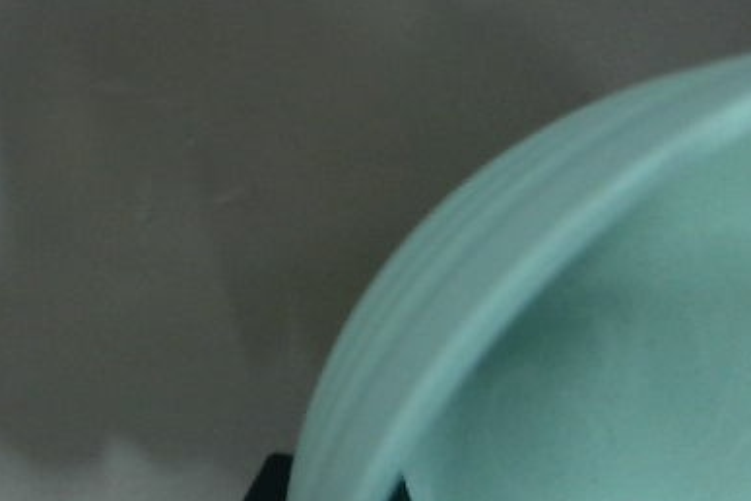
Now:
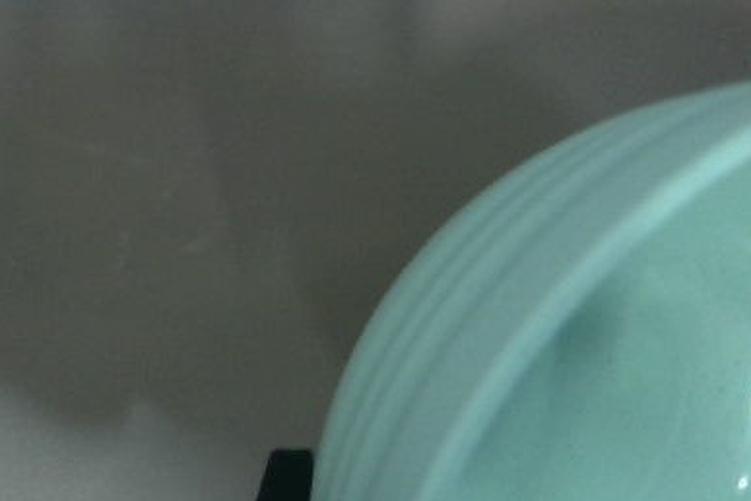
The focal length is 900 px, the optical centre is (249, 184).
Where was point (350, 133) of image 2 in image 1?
[392, 78]
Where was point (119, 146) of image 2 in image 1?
[139, 87]
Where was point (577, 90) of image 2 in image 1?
[642, 36]
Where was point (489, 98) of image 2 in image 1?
[546, 42]
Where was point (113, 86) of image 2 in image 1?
[134, 20]
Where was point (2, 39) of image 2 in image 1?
out of view
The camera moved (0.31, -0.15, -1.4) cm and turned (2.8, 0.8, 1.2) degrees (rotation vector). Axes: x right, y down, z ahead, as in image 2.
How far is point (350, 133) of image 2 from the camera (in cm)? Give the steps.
In image 1: (392, 78)
Lens distortion: small
Without the rotation = (392, 78) rotated by (-2.8, -0.8, -1.2) degrees = (377, 120)
Shift in x = 377 − 350 = 27 px
Pixels from centre = 377 − 249 = 128 px
Depth = (focal length × move right − pixels from centre × move ahead) ÷ shift = (900 × 0.31 − 128 × (-1.4)) ÷ 27 = (279 − (-179.2)) ÷ 27 = 458.2 ÷ 27 = 17.0 cm
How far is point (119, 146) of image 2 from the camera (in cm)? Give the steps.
In image 1: (139, 87)
Lens distortion: small
Without the rotation = (139, 87) rotated by (-2.8, -0.8, -1.2) degrees = (125, 134)
Shift in y = 134 − 146 = -12 px
Pixels from centre = 134 − 184 = -50 px
Depth = (focal length × move down − pixels from centre × move ahead) ÷ shift = (900 × (-0.15) − (-50) × (-1.4)) ÷ (-12) = (-135 − 70) ÷ (-12) = -205 ÷ (-12) = 17.1 cm
